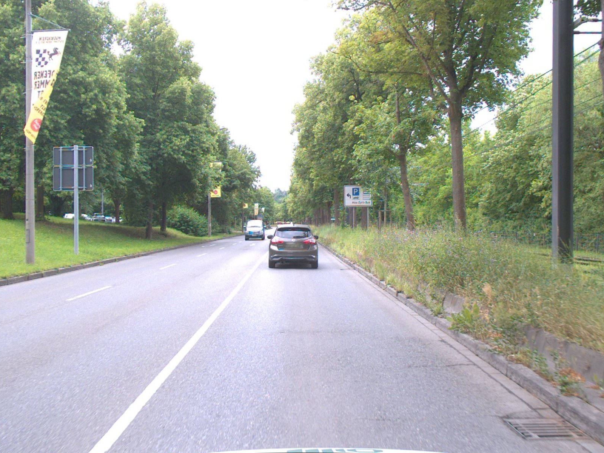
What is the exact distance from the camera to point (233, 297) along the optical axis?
12894 mm

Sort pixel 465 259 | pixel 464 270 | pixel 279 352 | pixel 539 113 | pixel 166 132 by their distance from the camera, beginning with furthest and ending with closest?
pixel 166 132, pixel 539 113, pixel 464 270, pixel 465 259, pixel 279 352

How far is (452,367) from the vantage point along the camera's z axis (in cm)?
677

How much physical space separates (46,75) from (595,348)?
1923cm

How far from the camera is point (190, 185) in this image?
48679mm

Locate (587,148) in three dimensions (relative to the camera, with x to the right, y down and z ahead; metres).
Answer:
(18.71, -4.90, 39.88)

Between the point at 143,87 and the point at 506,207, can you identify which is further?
the point at 506,207

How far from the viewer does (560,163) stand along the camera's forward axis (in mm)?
13404

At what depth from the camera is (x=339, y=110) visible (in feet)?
126

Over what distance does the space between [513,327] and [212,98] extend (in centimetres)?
4074

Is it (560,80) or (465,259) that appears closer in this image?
(465,259)

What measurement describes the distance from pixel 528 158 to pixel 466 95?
32.3m

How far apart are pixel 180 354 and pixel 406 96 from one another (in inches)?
756

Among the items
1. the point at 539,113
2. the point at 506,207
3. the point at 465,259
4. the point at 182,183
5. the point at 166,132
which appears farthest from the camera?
the point at 506,207

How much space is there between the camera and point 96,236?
36.1 m

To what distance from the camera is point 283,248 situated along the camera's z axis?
67.9 ft

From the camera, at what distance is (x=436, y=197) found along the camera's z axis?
77.3 m

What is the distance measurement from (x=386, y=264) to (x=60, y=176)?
55.4 feet

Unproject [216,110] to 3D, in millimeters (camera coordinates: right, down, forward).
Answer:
(-6824, -8818, 48337)

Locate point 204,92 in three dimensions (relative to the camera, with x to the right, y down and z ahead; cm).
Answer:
(-723, -945, 4512)

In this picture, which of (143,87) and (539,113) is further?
(143,87)

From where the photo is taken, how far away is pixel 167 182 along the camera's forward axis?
48.4 metres

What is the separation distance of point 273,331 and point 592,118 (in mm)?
35957
